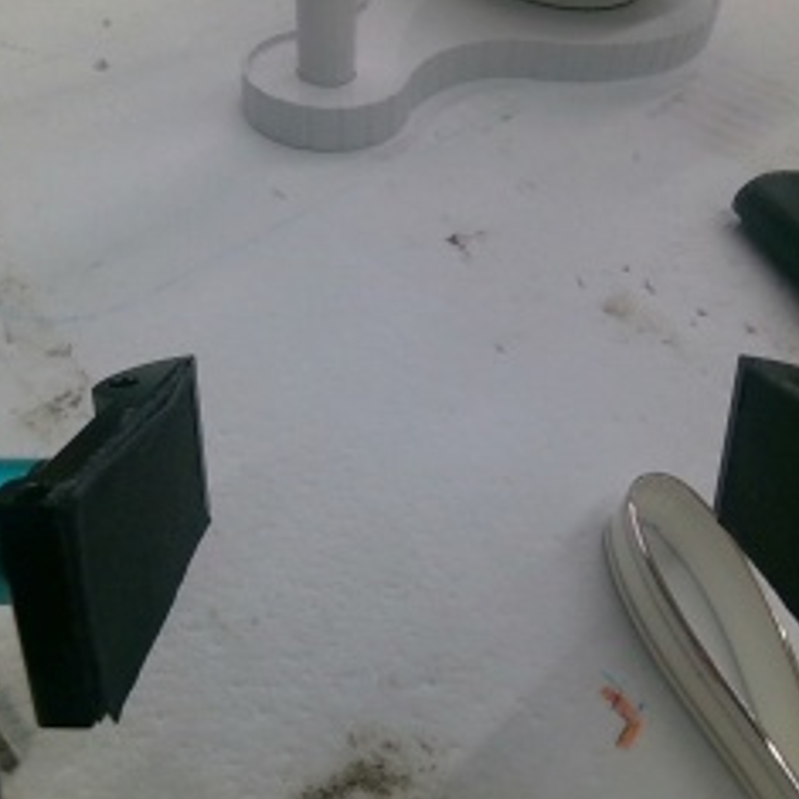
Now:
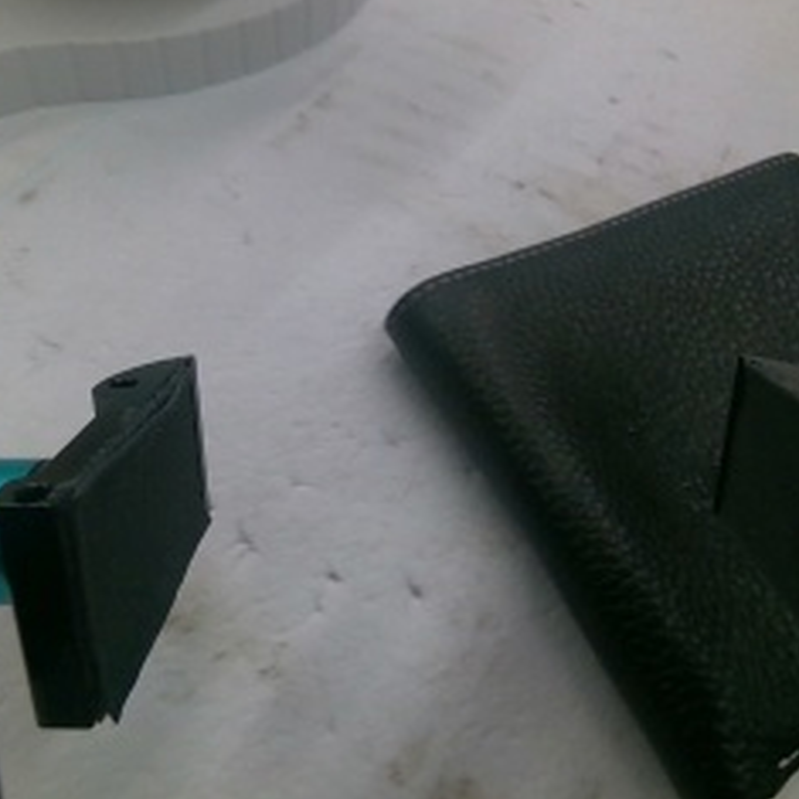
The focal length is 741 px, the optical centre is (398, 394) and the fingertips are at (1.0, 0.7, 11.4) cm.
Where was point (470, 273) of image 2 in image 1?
[796, 175]
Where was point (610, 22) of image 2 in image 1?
out of view
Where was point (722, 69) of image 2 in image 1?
out of view
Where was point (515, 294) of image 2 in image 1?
out of view
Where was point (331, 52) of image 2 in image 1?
[681, 75]
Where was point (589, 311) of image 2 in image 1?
out of view
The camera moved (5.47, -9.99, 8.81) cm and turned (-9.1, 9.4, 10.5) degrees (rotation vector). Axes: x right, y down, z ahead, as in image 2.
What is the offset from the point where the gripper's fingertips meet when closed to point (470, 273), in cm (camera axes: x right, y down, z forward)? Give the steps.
Match in image 1: (796, 175)
Lens distortion: small
With the camera's turn undone = (796, 175) rotated by (9.1, -9.4, -10.5) degrees = (616, 0)
Disparity in y = 0 - 273 = -273 px
Pixels from centre = 0 - 394 = -394 px
Depth = (focal length · move down - pixels from centre · move ahead) / disparity = (741 · (-9.99) - (-394) · 8.81) / (-273) = (-7402.59 - (-3471.14)) / (-273) = -3931.45 / (-273) = 14.4 cm
Right of the camera = (x - centre x) · depth / focal length = (470 - 398) · 14.4 / 741 = 1.4 cm
Down from the camera = (y - centre y) · depth / focal length = (273 - 394) · 14.4 / 741 = -2.4 cm
From the fingertips = (right, down, depth) - fingertips = (1.4, -2.4, 14.4) - (1.0, 0.7, 11.4) = (0.4, -3.1, 3.0) cm
Between the fingers? no
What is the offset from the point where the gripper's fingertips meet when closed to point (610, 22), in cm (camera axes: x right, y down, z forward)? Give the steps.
Match in image 1: out of view, so can't triangulate
Depth ≈ 22.2 cm
Right of the camera ≈ 6.4 cm
Down from the camera ≈ -11.3 cm
From the fingertips = (right, down, depth) - fingertips = (6.4, -11.3, 22.2) - (1.0, 0.7, 11.4) = (5.4, -12.0, 10.8) cm
Between the fingers? no
